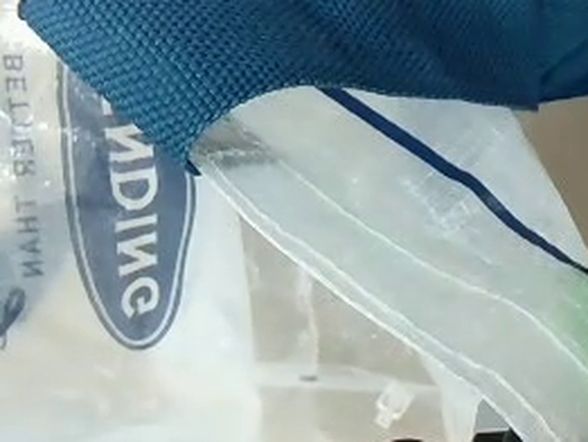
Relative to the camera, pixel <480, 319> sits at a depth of 108 mm.
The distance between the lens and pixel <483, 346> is 104 mm.
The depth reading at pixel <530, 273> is 119 mm.
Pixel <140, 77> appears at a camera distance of 107 mm.
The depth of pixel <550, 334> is 110 mm.
